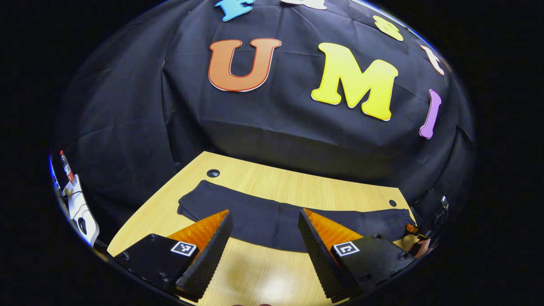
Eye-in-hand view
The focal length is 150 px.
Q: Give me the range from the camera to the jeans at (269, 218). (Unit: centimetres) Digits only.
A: 36.1
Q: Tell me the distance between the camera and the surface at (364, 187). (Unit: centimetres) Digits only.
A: 56.5
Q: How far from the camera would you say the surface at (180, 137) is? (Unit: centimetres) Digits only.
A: 67.0
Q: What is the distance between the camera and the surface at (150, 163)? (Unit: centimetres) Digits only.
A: 56.7
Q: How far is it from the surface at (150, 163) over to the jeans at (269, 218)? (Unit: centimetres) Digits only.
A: 69.8
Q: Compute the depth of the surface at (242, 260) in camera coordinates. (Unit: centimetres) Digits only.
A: 23.1
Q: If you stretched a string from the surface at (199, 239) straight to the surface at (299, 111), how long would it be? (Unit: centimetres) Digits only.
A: 51.8
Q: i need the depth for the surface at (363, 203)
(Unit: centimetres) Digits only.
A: 46.1
